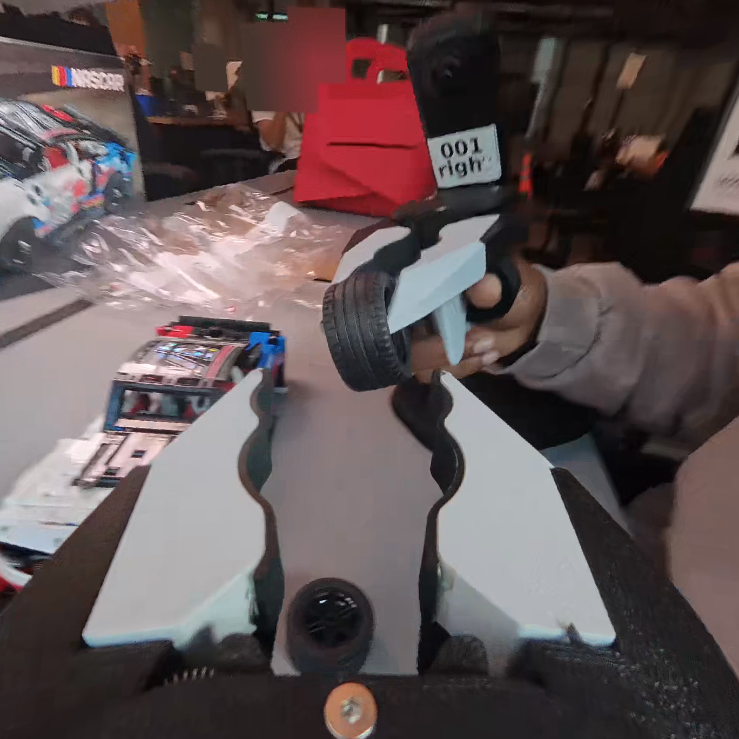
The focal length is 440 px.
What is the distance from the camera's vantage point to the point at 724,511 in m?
0.24

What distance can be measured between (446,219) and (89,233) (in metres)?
0.56

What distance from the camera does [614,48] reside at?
17.880 ft

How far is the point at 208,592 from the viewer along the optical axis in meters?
0.06

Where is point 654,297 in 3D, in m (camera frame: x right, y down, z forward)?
(0.217, -0.051, 0.350)

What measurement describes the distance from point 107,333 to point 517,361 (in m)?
0.43

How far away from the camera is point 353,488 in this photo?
1.019 ft

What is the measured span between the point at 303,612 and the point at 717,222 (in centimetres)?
80.4

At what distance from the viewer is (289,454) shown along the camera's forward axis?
0.34 metres

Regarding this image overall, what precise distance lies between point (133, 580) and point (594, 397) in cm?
36.8

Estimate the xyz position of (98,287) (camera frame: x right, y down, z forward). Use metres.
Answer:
(-0.356, -0.103, 0.569)

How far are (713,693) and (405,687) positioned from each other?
0.04 meters

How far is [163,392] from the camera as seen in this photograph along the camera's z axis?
0.28m

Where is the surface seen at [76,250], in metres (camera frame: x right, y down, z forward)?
(-0.397, -0.154, 0.591)

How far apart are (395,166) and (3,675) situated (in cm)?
103.4

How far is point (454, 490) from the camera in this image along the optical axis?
8.6 centimetres

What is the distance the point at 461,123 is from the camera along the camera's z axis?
25.8 centimetres

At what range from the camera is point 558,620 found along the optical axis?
61mm
